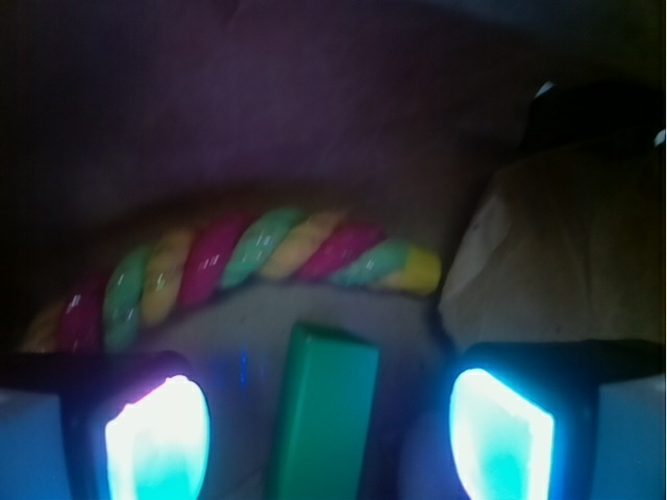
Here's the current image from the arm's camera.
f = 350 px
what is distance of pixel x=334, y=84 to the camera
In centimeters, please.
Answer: 7.7cm
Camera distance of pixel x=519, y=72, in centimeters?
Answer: 8.3cm
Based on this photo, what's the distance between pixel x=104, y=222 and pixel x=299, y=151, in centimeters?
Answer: 5.1cm
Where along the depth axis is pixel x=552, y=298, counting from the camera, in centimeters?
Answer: 10.0cm
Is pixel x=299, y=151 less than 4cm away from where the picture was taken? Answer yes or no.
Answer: no
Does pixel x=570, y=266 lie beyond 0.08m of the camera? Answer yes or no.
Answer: yes
